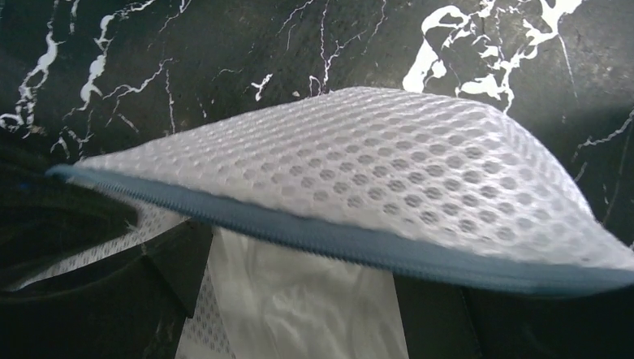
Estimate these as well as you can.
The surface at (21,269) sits 4.3 inches from the camera.
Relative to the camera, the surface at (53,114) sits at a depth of 8.3 inches.
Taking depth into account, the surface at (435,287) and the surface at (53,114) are 9.3 inches apart.
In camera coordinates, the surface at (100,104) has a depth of 8.1 inches.
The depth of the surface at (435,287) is 3.6 inches.
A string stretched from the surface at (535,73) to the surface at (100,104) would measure 9.3 inches.
